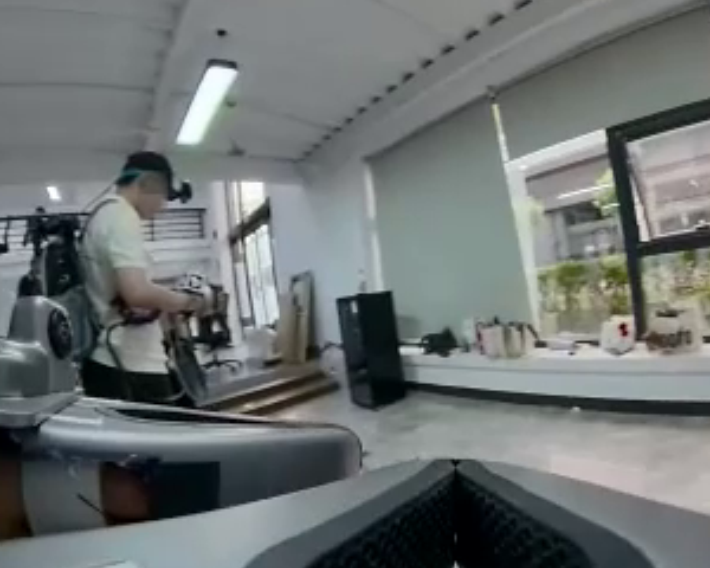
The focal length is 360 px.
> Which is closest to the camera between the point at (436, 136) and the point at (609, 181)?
point at (609, 181)
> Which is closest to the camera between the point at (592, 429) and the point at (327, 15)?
point at (592, 429)
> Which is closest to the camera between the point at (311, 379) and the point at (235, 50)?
point at (235, 50)
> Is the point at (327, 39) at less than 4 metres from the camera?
Yes.
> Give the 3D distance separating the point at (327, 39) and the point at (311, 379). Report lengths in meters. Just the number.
2.80
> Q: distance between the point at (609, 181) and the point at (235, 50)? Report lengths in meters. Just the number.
2.49
